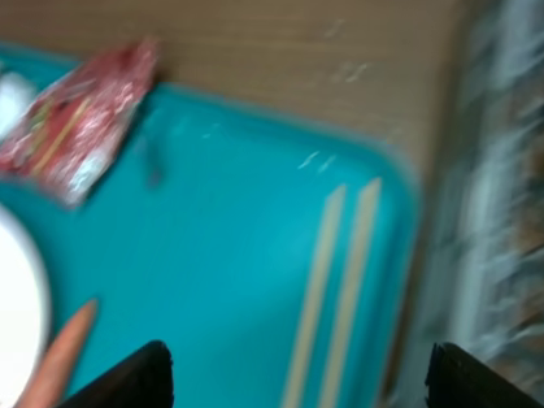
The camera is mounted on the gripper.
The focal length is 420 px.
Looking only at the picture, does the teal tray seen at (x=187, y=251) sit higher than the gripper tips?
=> Yes.
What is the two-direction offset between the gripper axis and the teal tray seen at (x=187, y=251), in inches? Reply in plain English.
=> To center the teal tray seen at (x=187, y=251) on the tool axis, the gripper moves 3.2 inches to the left and 3.2 inches down.
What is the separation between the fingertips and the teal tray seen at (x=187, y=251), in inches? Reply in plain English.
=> The distance separating the teal tray from the fingertips is 8.8 inches.
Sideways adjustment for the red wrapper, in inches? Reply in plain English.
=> The lateral offset of the red wrapper from the gripper fingertips is 6.8 inches to the left.
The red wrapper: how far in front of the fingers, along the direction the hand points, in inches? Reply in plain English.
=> Along the tool axis, the red wrapper sits beyond the tool tip by 8.4 inches.
